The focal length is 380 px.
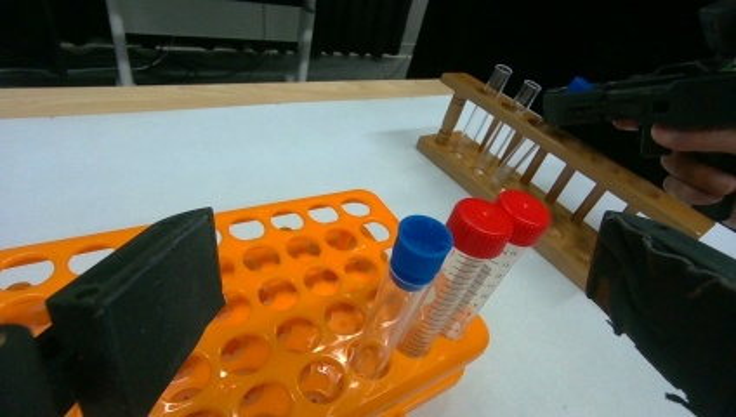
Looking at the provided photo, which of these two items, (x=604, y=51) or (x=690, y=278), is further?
(x=604, y=51)

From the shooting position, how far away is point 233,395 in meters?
0.134

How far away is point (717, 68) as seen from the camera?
25.0 centimetres

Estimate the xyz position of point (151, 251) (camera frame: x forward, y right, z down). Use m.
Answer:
(0.064, -0.037, 0.007)

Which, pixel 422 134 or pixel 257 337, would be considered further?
pixel 422 134

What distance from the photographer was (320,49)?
2.297m

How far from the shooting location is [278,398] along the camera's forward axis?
13.9 centimetres

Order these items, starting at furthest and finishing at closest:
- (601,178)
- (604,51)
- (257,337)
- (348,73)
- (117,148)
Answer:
(348,73)
(604,51)
(117,148)
(601,178)
(257,337)

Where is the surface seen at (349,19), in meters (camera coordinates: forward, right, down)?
(2.274, -0.112, -1.147)

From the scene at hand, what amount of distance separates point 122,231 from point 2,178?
0.482ft

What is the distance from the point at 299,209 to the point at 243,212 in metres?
0.031

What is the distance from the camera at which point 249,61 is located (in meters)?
2.041

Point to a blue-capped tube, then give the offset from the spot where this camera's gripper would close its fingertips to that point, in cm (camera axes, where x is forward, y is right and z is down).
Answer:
(420, 252), offset (-1.2, 0.5, 0.4)

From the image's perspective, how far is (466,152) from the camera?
40.2 cm

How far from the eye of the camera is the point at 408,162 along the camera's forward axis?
38.8cm

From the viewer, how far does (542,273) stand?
302mm

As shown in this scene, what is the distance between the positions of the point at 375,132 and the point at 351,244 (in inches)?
9.13

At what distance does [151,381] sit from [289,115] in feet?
1.212
